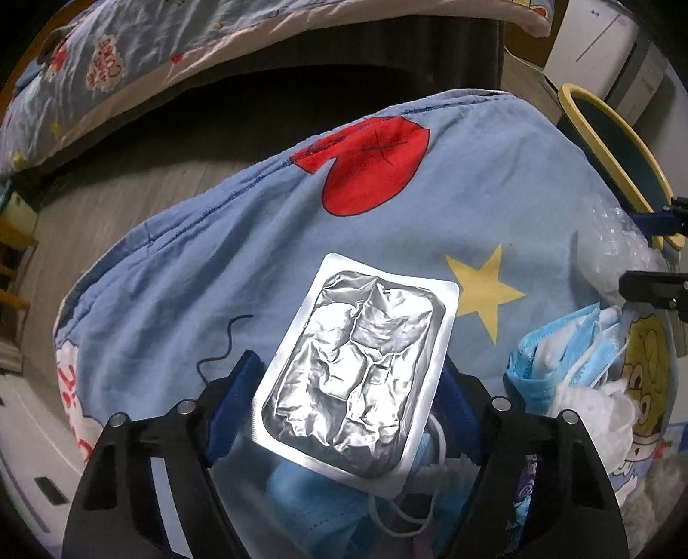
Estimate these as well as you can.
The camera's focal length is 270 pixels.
the depth at the blue cartoon-print cushion @ column 214, row 267? (in m) Just the number.
0.13

Please report the distance between the lens and the crinkled silver foil pack @ column 356, row 379. (in m) Just the number.
0.09

Depth reading at point column 415, row 432? (in m) Just the number.
0.08

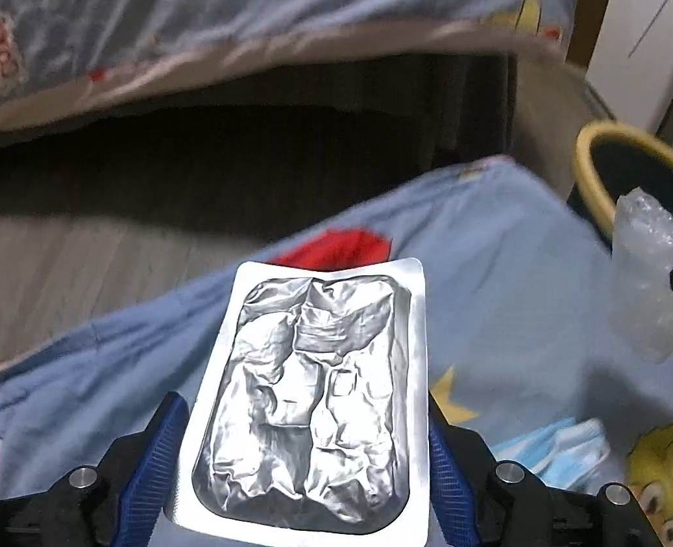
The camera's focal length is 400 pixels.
the depth at the blue cartoon-print cloth @ column 115, row 361? (in m) Just the number.
0.20

Please report the distance between the lens and point column 183, row 202. (in m) Just the number.
0.61

Depth reading at the silver foil packet @ column 308, row 406? (in m) Just the number.
0.10

